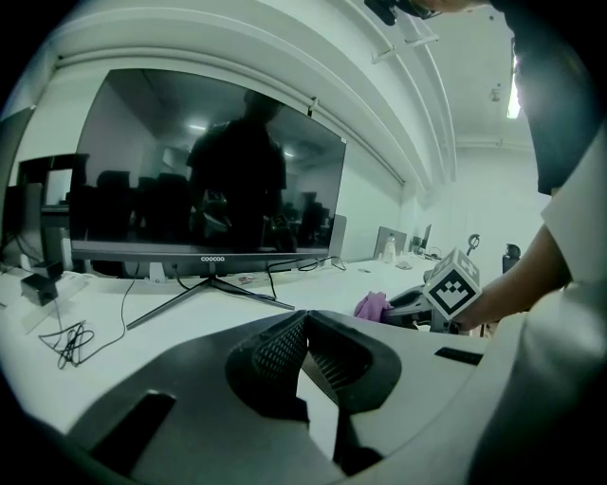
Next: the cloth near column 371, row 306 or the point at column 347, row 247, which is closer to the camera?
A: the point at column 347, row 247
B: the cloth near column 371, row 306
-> B
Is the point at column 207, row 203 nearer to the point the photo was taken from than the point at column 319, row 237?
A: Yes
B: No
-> A
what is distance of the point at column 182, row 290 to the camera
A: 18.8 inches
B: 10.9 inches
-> B
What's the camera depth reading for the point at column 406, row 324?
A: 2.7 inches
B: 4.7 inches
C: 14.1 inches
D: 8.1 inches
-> D
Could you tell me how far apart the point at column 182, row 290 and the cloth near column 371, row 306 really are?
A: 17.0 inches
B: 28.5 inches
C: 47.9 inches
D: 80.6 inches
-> A
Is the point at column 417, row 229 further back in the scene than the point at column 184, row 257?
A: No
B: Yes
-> B
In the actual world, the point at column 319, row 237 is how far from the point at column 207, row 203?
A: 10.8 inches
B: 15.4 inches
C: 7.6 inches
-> A
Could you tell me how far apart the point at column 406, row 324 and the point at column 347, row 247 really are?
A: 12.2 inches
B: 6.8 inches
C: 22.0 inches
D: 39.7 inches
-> D
